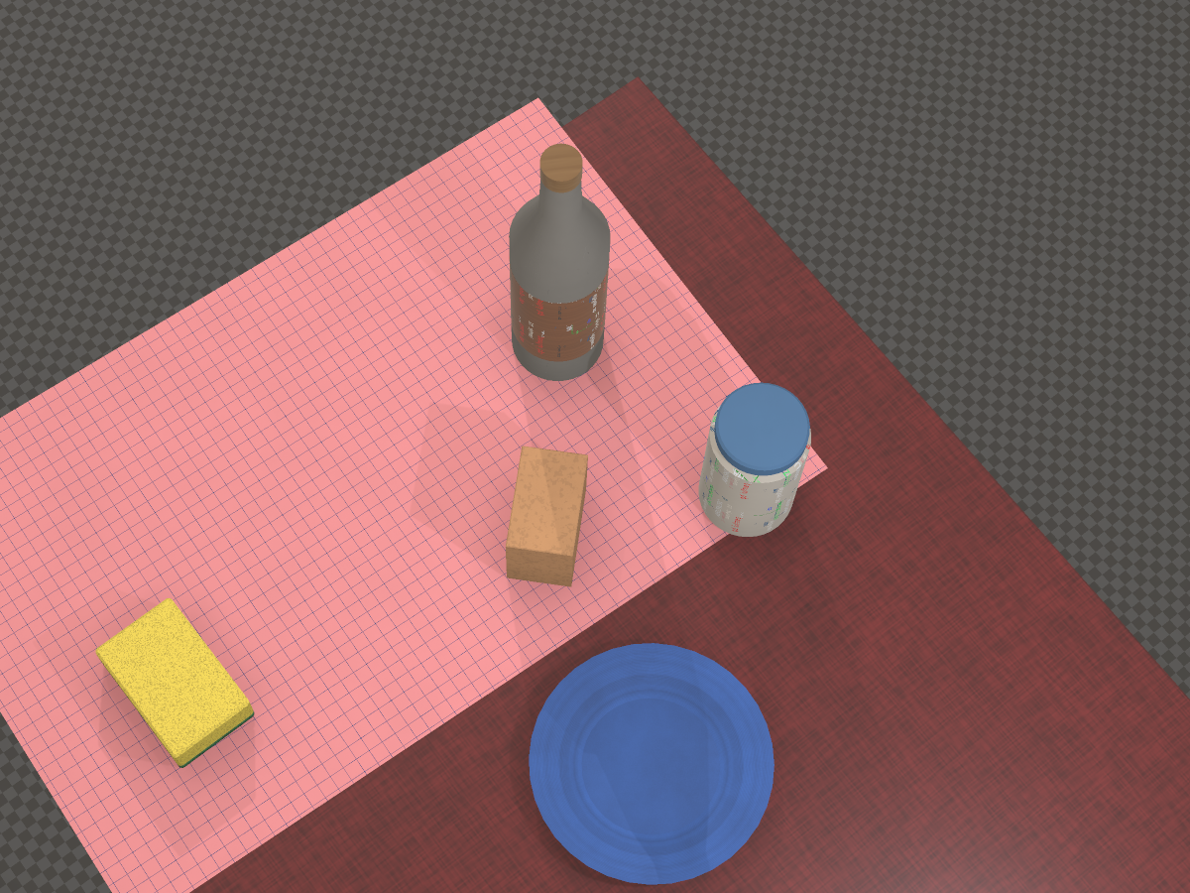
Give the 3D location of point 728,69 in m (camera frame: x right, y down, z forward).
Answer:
(0.160, -0.450, 2.653)

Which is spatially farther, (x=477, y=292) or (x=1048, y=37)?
(x=1048, y=37)

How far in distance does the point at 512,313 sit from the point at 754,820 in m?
0.44

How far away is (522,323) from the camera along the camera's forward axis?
5.715ft

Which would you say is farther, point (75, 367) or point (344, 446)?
point (75, 367)

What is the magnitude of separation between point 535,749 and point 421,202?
485 millimetres

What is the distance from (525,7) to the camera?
8.785 ft

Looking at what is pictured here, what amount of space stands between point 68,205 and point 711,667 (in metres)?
1.19

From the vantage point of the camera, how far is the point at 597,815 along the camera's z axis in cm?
168.1

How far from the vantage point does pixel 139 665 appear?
5.521ft

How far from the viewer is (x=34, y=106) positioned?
102.83 inches

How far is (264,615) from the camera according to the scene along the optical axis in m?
1.74

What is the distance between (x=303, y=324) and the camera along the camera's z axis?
1.83 m

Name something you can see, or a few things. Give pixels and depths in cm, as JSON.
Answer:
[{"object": "sponge", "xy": [176, 683], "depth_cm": 167.8}, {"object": "plate", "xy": [652, 763], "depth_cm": 169.8}]

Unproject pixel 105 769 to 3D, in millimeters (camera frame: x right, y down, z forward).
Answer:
(-373, 246, 1690)

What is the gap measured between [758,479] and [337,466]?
13.99 inches

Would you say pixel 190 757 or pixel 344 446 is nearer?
pixel 190 757

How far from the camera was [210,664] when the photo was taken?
168.4cm
